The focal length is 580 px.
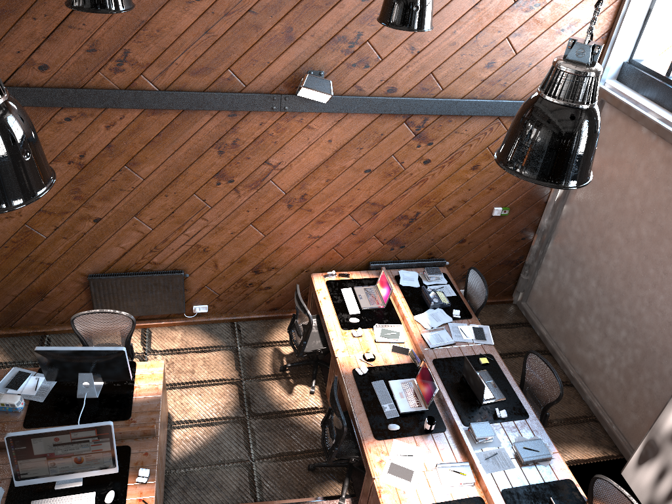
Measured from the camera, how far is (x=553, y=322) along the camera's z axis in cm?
735

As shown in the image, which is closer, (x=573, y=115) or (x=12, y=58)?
(x=573, y=115)

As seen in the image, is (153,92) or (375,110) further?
(375,110)

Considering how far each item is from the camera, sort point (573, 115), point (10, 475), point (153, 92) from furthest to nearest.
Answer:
point (153, 92) > point (10, 475) > point (573, 115)

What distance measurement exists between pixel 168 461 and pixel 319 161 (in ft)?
10.9

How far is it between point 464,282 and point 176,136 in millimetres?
4150

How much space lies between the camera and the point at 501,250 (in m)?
7.53

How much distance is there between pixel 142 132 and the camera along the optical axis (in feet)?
18.3

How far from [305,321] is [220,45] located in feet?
9.18

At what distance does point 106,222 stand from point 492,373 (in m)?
4.25

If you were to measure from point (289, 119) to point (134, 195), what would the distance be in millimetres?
1760

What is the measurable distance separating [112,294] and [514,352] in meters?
4.85

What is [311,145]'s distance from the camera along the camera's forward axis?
19.8 ft

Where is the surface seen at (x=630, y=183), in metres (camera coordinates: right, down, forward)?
(3.03, -0.70, 5.98)

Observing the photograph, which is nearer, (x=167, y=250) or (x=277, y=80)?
(x=277, y=80)

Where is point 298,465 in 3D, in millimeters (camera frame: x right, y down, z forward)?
(-365, 2066, 5630)

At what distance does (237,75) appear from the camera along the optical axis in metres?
5.45

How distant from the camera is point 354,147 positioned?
243 inches

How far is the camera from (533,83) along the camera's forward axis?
244 inches

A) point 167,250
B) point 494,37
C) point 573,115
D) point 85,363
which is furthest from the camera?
point 167,250

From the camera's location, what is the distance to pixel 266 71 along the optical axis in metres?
5.48

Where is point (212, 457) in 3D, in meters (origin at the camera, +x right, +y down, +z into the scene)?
(-1.19, 1.98, 5.59)

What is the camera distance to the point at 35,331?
259 inches
